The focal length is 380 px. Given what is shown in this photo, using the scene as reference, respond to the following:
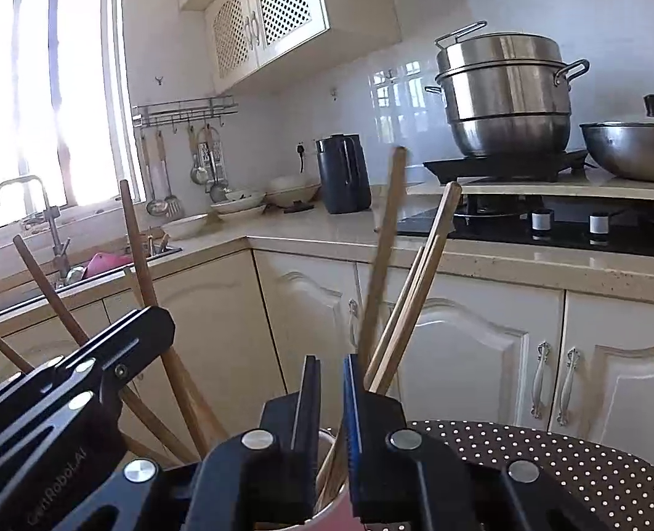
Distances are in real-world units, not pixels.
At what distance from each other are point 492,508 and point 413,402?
2.392 feet

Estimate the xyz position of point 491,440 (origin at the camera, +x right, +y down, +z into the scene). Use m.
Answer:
(0.147, 0.157, 0.292)

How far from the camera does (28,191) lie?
3.608 feet

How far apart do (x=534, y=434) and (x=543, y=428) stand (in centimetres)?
29.8

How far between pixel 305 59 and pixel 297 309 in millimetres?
864

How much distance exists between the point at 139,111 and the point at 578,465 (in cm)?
161.8

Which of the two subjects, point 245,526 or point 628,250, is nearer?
point 245,526

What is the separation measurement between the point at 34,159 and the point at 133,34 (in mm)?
648

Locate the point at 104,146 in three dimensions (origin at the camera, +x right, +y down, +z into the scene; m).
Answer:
(-0.906, -0.490, 1.308)

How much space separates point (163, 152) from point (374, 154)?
32.82 inches

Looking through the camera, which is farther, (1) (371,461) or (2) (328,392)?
(2) (328,392)

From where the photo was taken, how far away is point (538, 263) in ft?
1.474

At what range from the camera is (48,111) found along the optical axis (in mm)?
1126

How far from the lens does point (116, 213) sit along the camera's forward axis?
1.294m

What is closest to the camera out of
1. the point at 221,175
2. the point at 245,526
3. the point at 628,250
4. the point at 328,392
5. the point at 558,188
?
the point at 245,526

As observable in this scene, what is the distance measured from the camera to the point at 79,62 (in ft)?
3.823

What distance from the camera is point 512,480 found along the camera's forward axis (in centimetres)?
6.1

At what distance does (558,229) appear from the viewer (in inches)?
20.91

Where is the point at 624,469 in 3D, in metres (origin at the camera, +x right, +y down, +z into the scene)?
(0.240, 0.164, 0.202)

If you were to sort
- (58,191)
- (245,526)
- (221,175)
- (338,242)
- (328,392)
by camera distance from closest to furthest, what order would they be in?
1. (245,526)
2. (338,242)
3. (328,392)
4. (58,191)
5. (221,175)

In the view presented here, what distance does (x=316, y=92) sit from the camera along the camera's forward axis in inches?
58.13

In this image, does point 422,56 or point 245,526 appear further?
point 422,56

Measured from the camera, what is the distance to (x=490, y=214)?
0.712 metres
